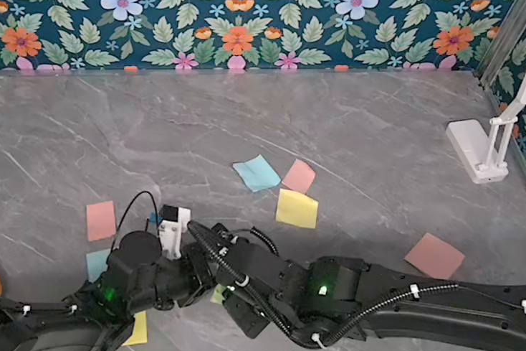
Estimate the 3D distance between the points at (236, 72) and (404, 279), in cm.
77.5
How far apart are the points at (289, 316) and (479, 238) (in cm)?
57.1
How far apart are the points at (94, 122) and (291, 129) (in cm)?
42.6
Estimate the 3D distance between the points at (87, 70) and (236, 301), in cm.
74.5
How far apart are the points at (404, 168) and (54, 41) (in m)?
0.806
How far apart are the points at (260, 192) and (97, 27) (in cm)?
51.1
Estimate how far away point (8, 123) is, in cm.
114.4
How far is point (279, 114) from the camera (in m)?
1.155
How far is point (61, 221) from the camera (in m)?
0.992
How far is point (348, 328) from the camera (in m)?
0.519
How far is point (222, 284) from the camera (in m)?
0.602
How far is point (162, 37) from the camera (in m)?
1.190
